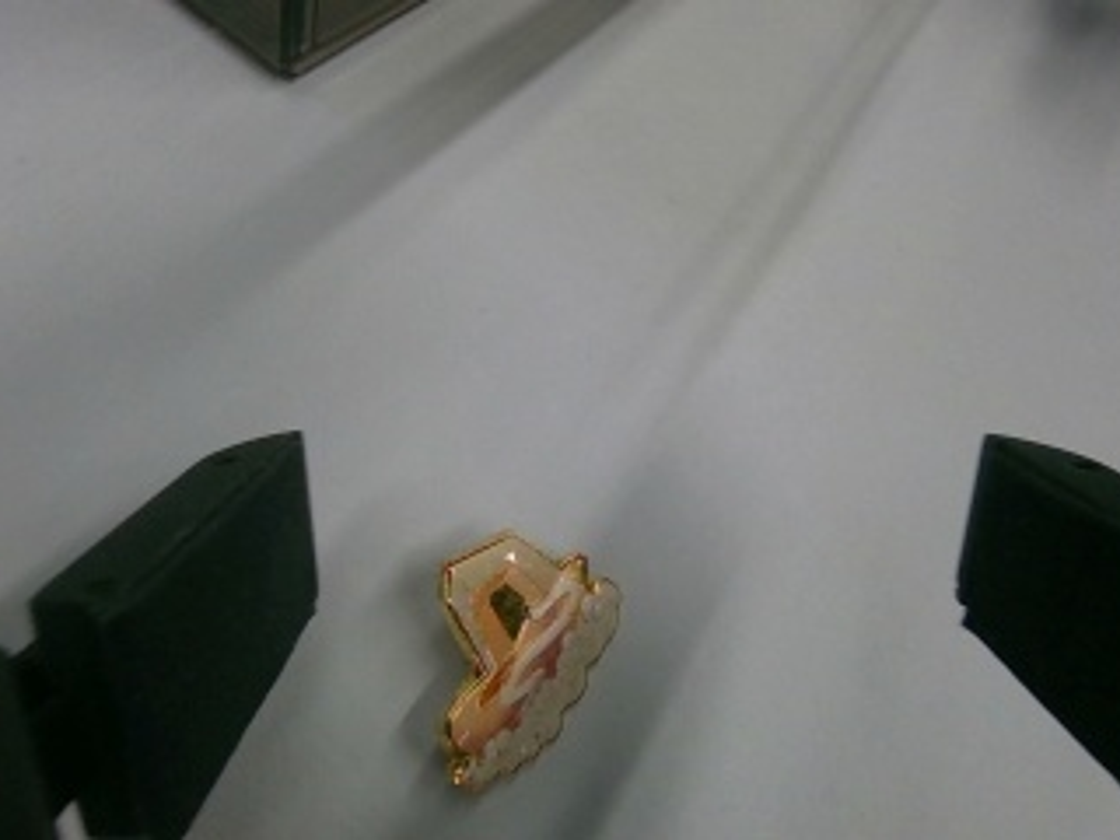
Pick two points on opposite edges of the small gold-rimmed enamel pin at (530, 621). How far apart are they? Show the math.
True span ≈ 3.1 cm
Opposite edges: (530, 544), (530, 757)
Span in the image = 757 - 544 = 213 px
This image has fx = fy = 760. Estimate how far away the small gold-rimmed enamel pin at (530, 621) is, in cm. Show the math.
Depth = focal length · true span / span in the image = 760 · 3.1 / 213 = 11.1 cm
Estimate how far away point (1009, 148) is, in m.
0.255
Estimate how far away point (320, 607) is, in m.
0.114
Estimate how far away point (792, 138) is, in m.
0.211
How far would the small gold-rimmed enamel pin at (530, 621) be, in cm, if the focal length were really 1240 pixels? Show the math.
Depth = focal length · true span / span in the image = 1240 · 3.1 / 213 = 18.0 cm
